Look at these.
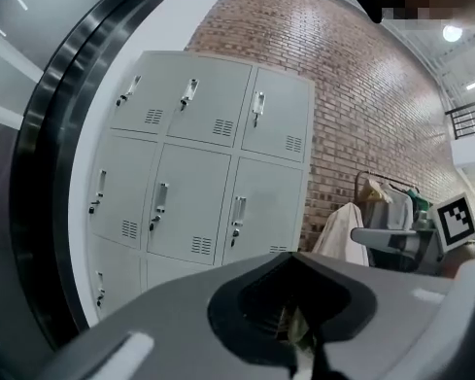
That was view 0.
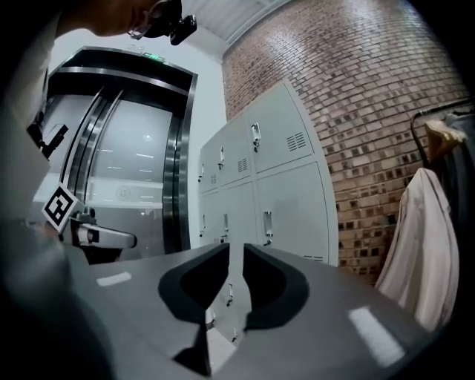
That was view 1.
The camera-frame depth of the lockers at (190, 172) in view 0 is 49.1 centimetres.
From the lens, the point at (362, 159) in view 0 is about 87.4 centimetres away.
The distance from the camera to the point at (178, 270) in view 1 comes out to 5.2 centimetres.
